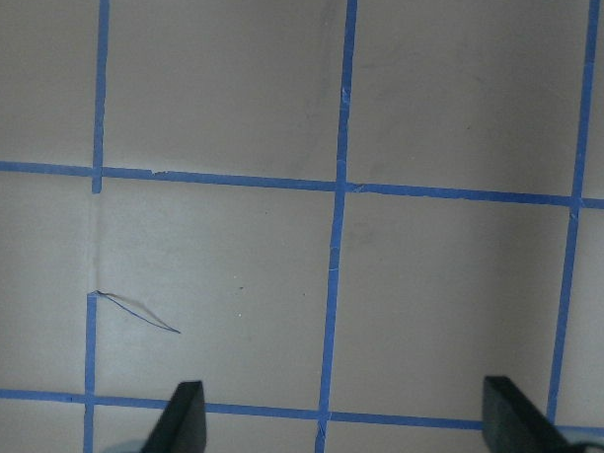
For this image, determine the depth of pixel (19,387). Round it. I'd say 0.49m.
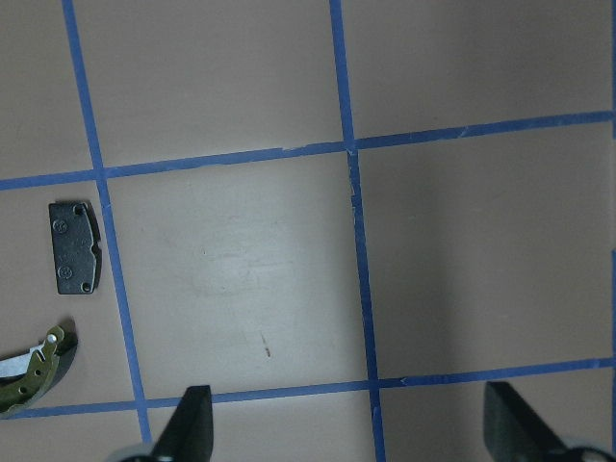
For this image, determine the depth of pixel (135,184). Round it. I'd say 0.43m.
